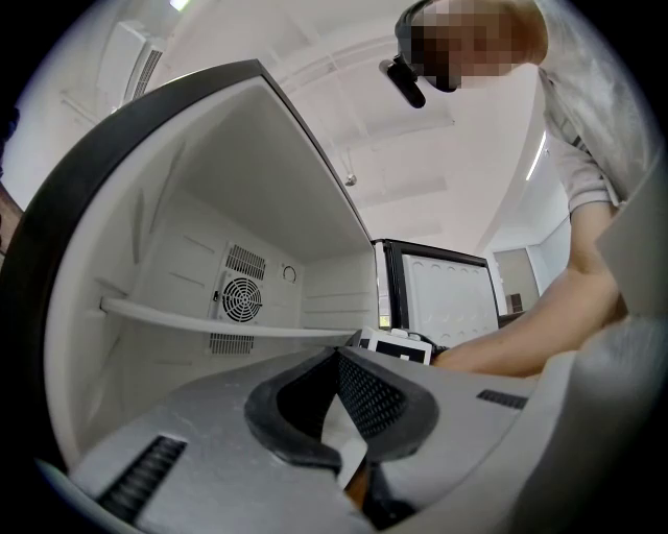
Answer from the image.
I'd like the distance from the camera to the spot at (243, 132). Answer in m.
0.13 m
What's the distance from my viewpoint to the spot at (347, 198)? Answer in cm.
24 cm
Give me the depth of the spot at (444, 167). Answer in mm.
2177 mm
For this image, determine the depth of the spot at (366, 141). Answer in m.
2.01 m
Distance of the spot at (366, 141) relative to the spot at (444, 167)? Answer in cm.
146 cm
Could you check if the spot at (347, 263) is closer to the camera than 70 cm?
yep
